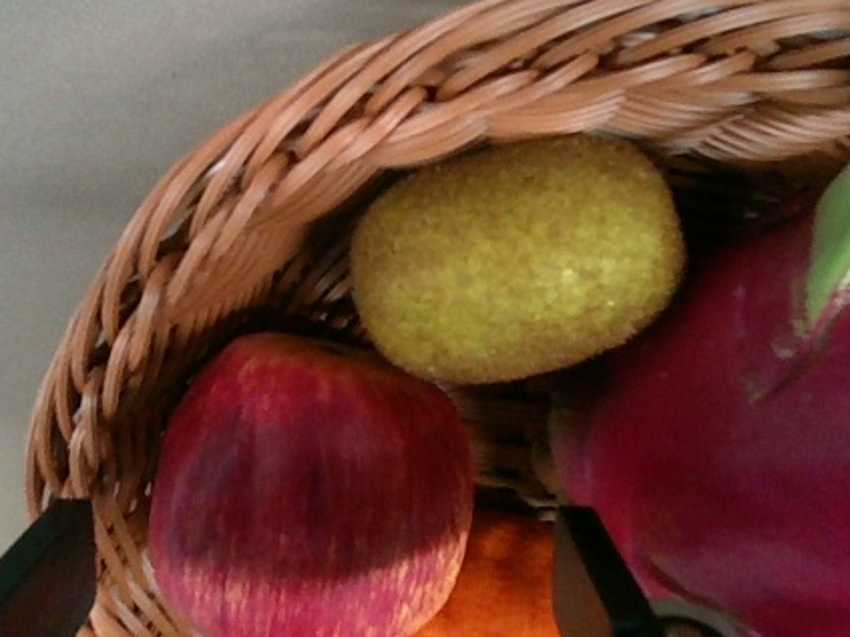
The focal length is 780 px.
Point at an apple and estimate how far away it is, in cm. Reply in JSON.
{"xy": [308, 497], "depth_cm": 14.9}
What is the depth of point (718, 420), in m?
0.133
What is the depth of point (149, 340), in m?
0.151
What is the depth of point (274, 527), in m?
0.148
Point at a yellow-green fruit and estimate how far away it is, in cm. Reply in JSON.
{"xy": [519, 256], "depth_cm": 13.6}
